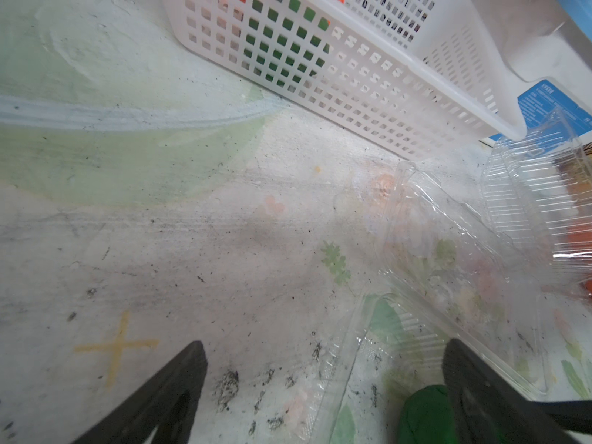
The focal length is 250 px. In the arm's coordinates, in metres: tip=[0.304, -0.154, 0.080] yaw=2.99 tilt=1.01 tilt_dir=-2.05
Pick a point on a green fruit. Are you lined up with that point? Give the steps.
Green fruit: pixel (422, 415)
Where the gripper would land if lowered vertically: (272, 352)
Gap right in the picture ≈ 0.100 m
Gap up in the picture ≈ -0.035 m
Picture right, in the arm's axes = (cos(yaw), sin(yaw)) = (cos(2.99), sin(2.99)) = (-0.989, 0.151)
Picture up, in the arm's axes = (-sin(yaw), cos(yaw)) = (-0.151, -0.989)
Move = gap right * picture right + gap up * picture up = 0.100 * (-0.989, 0.151) + (-0.035) * (-0.151, -0.989) = (-0.094, 0.050) m
Target = tip + move = (0.304, -0.154) + (-0.094, 0.050) = (0.210, -0.104) m
Distance to move = sqrt((-0.094)^2 + 0.050^2) = 0.106 m
Lined up (within 0.02 m)? 0.106 >= 0.02, so no
